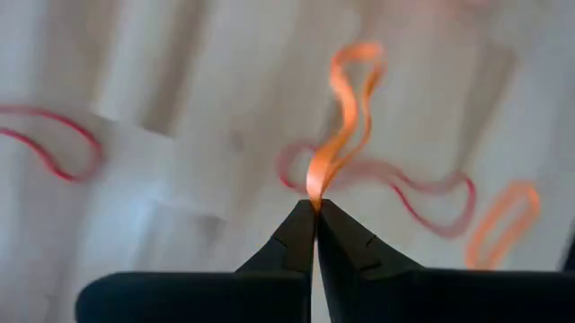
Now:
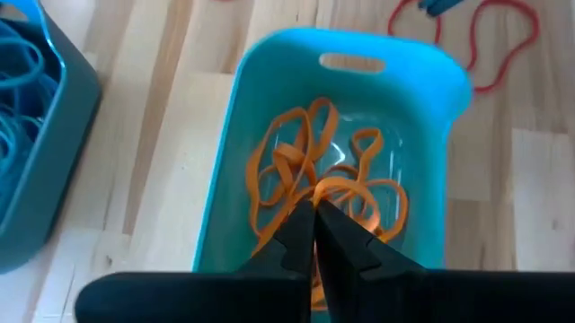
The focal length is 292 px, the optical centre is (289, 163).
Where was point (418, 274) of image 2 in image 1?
on the gripper
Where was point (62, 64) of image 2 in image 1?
out of view
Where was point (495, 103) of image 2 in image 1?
out of view
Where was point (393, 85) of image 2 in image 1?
out of view
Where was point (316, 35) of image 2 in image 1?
out of view
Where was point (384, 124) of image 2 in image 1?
out of view
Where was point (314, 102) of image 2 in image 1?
out of view
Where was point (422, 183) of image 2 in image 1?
out of view
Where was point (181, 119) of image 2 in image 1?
out of view
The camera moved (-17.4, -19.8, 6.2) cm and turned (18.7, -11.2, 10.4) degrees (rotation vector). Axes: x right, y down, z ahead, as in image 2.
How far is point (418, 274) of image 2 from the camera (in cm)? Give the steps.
Same point in image 1: it moves with the camera, so can't triangulate
Depth by eye ≈ 3.8 cm
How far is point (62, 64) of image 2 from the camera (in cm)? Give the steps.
Same point in image 1: out of view, so can't triangulate
Depth by eye ≈ 15.0 cm
